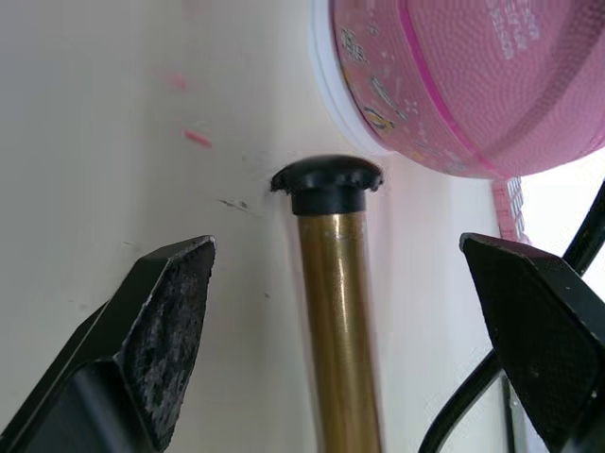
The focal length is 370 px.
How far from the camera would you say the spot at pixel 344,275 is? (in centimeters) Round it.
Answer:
15
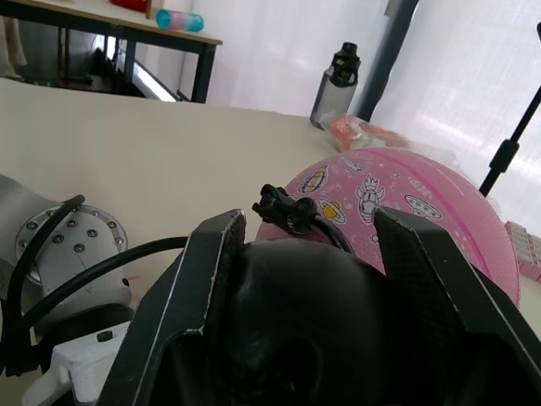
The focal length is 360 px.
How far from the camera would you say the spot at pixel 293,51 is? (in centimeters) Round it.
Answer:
136
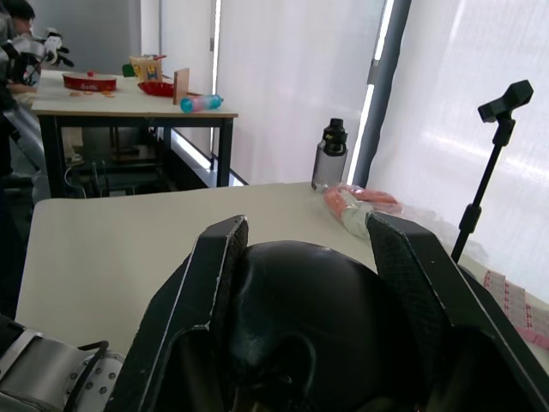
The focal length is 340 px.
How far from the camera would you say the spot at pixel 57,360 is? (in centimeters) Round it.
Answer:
29
